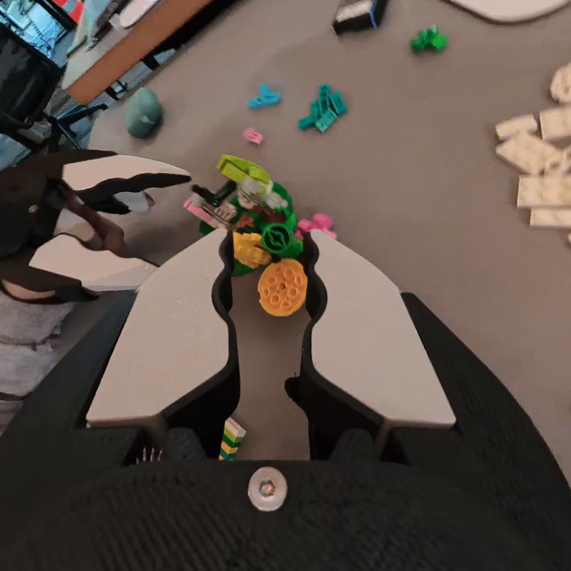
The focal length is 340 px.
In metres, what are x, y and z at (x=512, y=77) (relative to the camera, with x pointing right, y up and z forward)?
(0.133, 0.123, 0.193)

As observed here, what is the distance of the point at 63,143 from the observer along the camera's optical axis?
8.045 ft

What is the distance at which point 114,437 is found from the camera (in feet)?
0.203

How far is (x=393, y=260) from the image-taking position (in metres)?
0.194

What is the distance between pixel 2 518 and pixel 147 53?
0.528 metres

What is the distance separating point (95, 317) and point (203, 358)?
0.287 metres

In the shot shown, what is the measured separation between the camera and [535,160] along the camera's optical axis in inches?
6.69

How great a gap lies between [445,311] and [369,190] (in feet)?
0.292

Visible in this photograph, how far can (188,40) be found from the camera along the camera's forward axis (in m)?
0.425

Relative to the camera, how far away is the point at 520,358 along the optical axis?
15.4 cm

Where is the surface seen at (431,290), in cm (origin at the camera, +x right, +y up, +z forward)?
(7.5, -0.1, 17.9)

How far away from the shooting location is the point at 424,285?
0.596ft

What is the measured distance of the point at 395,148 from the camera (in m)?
0.215

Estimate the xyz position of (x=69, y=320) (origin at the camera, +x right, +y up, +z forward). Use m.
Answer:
(-0.217, -0.033, 0.336)

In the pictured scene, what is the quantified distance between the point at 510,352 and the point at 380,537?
138 mm

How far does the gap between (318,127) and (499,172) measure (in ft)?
0.416

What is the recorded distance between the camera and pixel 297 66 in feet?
0.956

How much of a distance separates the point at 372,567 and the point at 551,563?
2.6 cm
